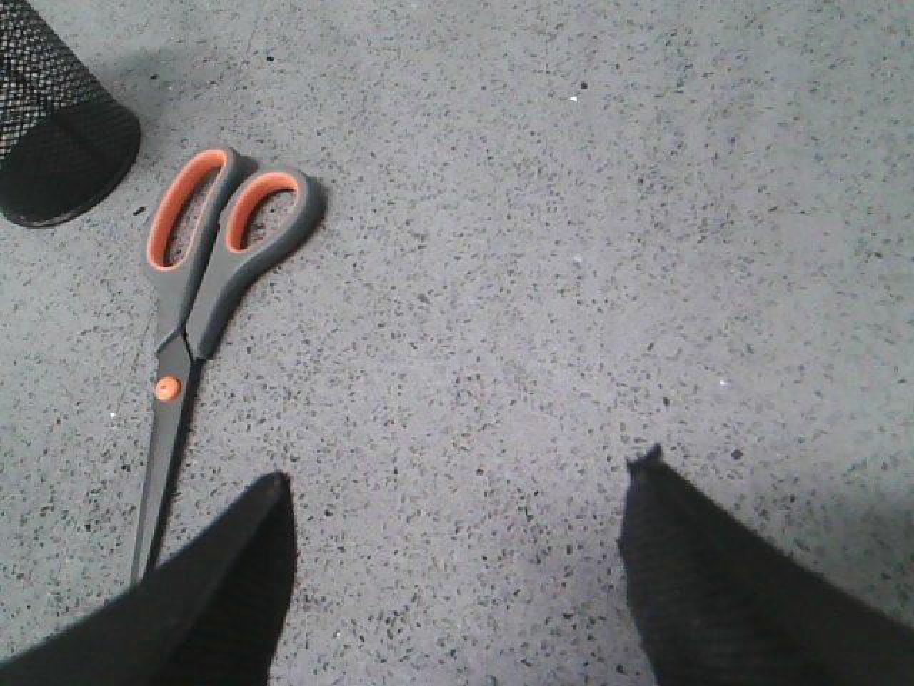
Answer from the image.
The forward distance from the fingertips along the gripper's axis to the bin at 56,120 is 238 mm.
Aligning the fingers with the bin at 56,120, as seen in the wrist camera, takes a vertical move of 47 mm up.
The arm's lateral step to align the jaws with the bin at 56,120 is 182 mm to the left.
